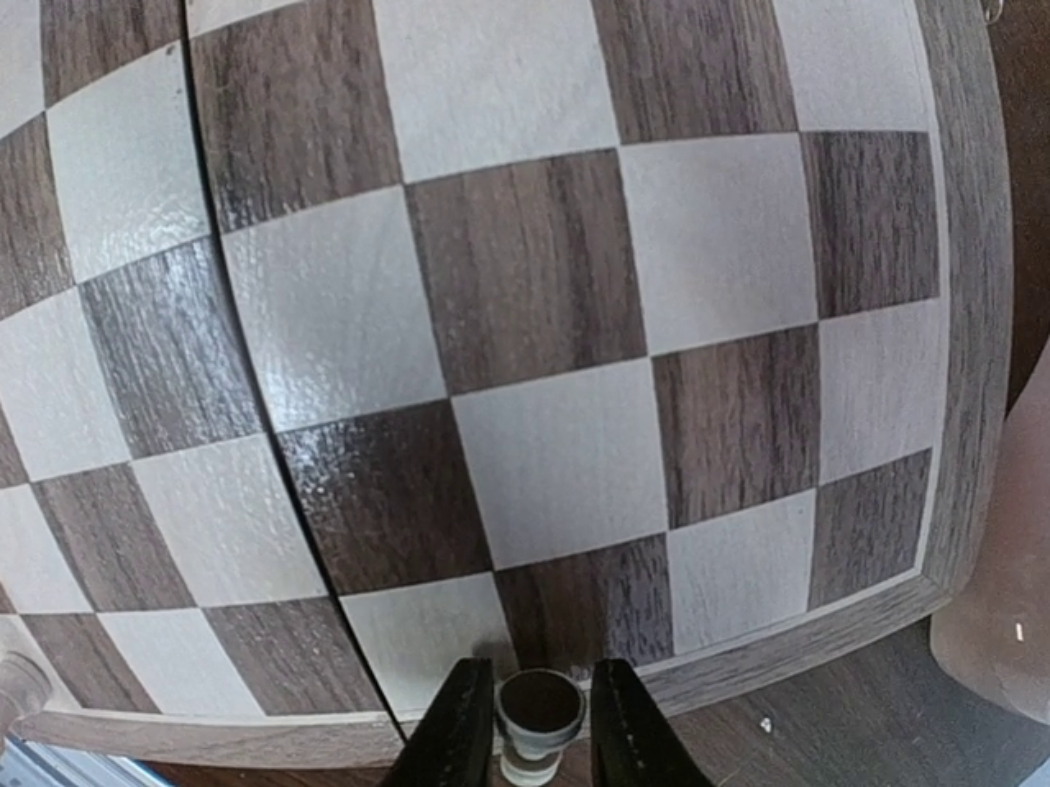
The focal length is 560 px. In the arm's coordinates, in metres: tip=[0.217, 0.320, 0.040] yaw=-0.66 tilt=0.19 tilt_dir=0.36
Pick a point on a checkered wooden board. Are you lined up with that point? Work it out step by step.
Checkered wooden board: at (575, 277)
Where the gripper would land: (541, 686)
Gap right in the picture ≈ 0.007 m
Gap up in the picture ≈ 0.071 m
Picture right, in the arm's axes = (cos(yaw), sin(yaw)) = (cos(-0.66), sin(-0.66)) = (0.790, -0.613)
Picture up, in the arm's axes = (-sin(yaw), cos(yaw)) = (0.613, 0.790)
Move = gap right · picture right + gap up · picture up = 0.007 · (0.790, -0.613) + 0.071 · (0.613, 0.790) = (0.049, 0.052) m
Goal = tip + move = (0.217, 0.320) + (0.049, 0.052) = (0.266, 0.372) m
Distance to move = √(0.049² + 0.052²) = 0.071 m
Lined up (within 0.02 m)? 0.071 ≥ 0.02, so no
